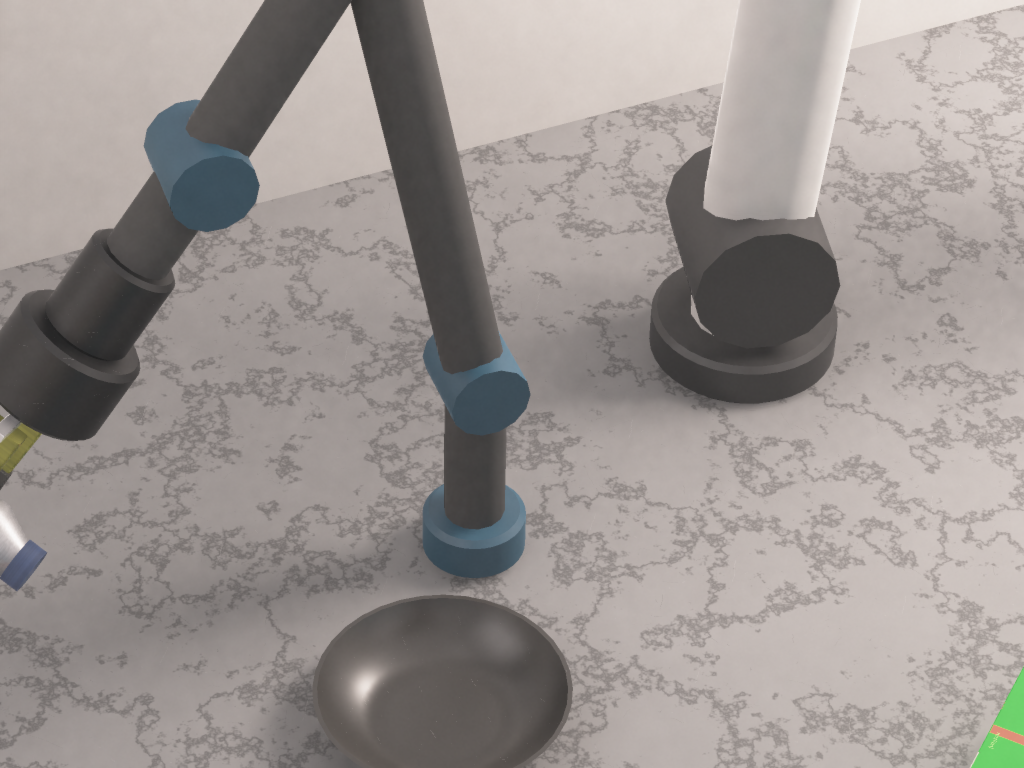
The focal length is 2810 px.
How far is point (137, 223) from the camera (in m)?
1.61
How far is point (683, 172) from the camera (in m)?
2.00
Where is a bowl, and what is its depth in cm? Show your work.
Position in the image: (442, 686)
Edges: (313, 681), (571, 681)
Apparent size = 571 − 313 = 258 px
Actual size ≈ 16.1 cm
Depth = focal length × actual size ÷ apparent size = 2810 × 16.1 ÷ 258 = 175.4 cm
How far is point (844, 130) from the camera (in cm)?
225.8
